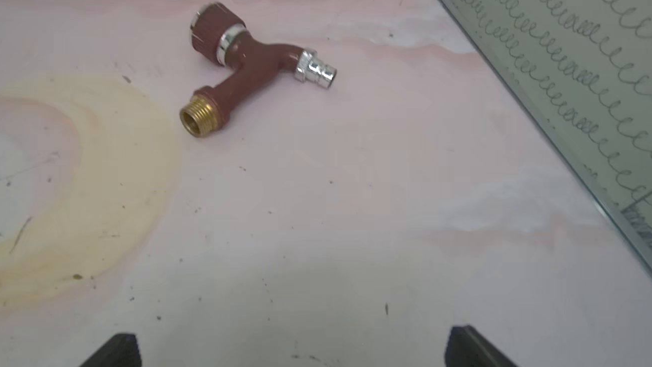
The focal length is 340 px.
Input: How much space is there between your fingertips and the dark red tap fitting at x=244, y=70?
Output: About 17.6 cm straight-line.
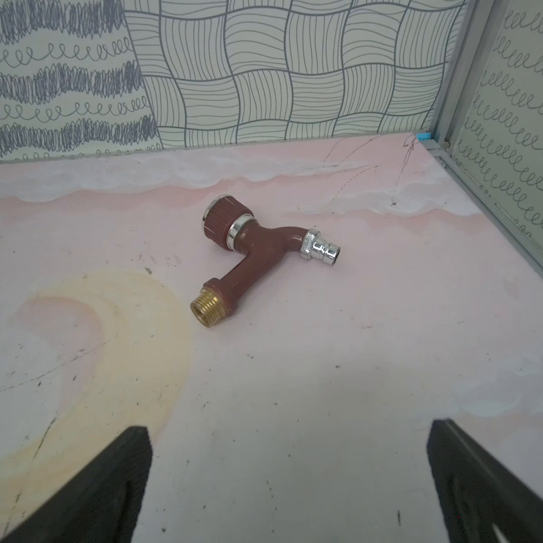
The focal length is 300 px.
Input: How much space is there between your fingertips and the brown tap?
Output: About 14.6 cm straight-line.
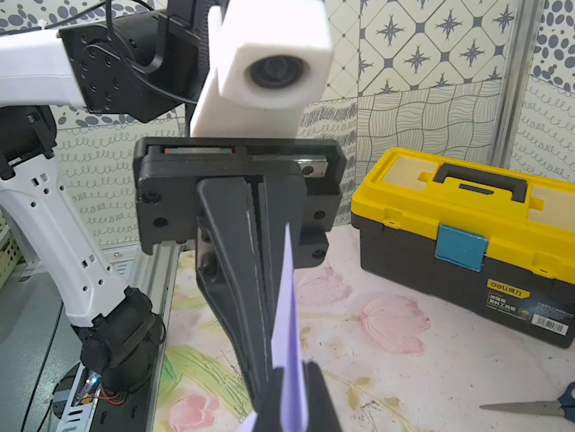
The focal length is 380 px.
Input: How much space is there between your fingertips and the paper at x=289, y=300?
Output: About 3.3 cm straight-line.
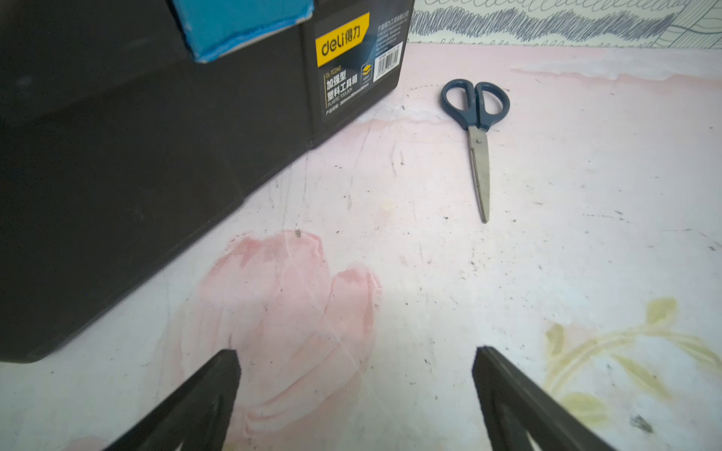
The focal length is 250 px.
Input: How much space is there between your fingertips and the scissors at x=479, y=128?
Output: About 22.5 cm straight-line.
